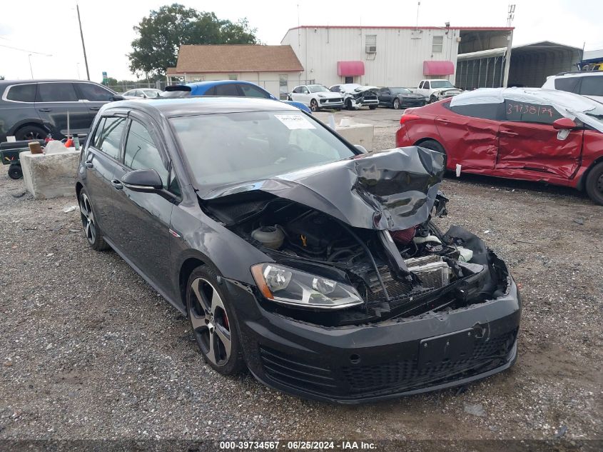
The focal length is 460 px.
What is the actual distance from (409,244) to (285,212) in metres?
0.84

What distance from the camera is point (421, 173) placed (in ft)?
9.84

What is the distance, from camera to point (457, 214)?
20.0 feet

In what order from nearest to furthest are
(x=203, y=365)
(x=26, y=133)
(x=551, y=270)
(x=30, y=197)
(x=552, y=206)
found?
(x=203, y=365) < (x=551, y=270) < (x=552, y=206) < (x=30, y=197) < (x=26, y=133)

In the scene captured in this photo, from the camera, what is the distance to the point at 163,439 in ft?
7.79

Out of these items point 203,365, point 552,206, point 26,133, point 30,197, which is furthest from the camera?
point 26,133

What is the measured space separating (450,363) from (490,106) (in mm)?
6010

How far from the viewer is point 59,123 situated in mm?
10617

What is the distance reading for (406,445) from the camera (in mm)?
2277

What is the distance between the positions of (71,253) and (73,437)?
3169 millimetres

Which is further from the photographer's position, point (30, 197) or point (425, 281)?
point (30, 197)

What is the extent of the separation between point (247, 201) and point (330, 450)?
1462 millimetres

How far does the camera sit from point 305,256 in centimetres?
266

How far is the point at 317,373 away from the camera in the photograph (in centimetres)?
232

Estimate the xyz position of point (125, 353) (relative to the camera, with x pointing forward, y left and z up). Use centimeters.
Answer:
(318, 123, -89)

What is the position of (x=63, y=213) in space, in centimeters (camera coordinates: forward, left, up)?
(675, 352, 18)

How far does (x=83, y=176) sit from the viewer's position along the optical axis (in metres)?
4.86

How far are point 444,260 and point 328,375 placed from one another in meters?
1.01

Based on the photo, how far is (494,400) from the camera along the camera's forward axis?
2.60 metres

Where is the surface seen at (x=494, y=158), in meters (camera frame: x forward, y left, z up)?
(7.21, -3.06, 1.07)

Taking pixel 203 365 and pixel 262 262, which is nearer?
pixel 262 262

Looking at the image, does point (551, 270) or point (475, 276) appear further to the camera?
point (551, 270)

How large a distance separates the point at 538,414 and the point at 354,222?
1448mm
